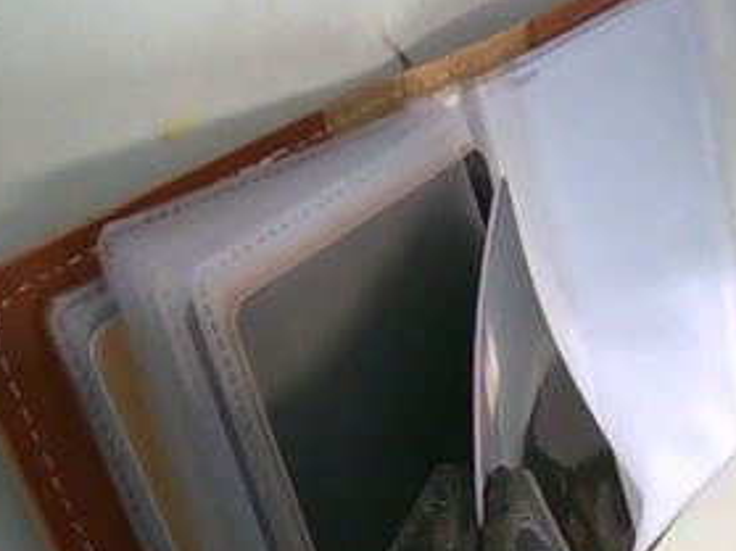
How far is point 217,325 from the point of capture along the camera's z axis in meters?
0.122

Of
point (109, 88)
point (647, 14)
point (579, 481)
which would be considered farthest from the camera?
point (647, 14)

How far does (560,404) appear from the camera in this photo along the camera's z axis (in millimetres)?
173

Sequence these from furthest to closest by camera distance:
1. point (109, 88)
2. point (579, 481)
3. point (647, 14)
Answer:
point (647, 14), point (579, 481), point (109, 88)

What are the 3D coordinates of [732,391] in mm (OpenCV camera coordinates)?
(72, 23, 216)

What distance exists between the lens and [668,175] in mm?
201

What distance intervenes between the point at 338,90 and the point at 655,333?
0.075 meters

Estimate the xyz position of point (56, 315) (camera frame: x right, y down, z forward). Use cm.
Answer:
(-3.2, 0.4, 12.4)

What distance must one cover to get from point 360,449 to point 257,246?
0.028m

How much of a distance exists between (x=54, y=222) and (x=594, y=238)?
0.091 metres

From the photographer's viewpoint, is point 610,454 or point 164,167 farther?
point 610,454

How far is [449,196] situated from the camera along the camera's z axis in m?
0.151

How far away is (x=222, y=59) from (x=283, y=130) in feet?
0.038

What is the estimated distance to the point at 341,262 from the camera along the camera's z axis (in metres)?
0.136

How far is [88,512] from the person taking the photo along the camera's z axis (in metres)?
0.129

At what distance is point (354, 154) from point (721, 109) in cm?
12.1

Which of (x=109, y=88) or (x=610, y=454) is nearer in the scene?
(x=109, y=88)

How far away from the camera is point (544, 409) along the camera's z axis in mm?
168

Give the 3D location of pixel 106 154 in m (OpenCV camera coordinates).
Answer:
(-0.030, -0.014, 0.136)

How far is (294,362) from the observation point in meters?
0.129

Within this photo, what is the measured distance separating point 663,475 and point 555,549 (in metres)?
0.099

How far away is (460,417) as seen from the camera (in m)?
0.149

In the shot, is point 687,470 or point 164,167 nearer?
point 164,167
